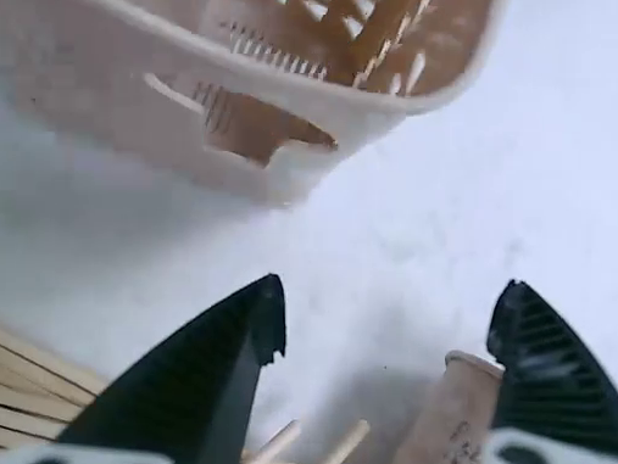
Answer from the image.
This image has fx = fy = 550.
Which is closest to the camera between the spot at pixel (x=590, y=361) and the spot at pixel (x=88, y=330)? The spot at pixel (x=590, y=361)
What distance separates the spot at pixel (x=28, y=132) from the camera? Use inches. ~10.0in
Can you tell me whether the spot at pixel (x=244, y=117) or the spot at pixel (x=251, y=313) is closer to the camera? The spot at pixel (x=251, y=313)
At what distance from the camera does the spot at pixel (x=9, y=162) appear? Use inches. ~9.8in
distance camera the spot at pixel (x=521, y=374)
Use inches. ~3.8in
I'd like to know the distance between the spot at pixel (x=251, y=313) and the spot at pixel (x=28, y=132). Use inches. ~7.4in
